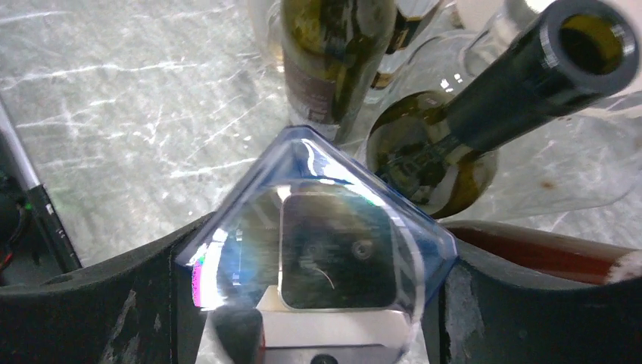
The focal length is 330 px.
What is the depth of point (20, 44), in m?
0.37
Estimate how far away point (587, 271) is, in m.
0.12
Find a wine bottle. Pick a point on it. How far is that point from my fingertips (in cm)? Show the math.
Where the fingertips would meet: at (314, 221), depth ≈ 14.9 cm
Wine bottle: at (338, 30), depth ≈ 19.4 cm
Forward = object depth - fingertip depth = 19.4 - 14.9 = 4.5 cm
Right of the fingertips ≈ 1.2 cm
Down from the fingertips ≈ -10.7 cm
Distance = √(forward² + right² + down²) = √(4.5² + 1.2² + (-10.7)²) = 11.7 cm
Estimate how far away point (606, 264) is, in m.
0.12
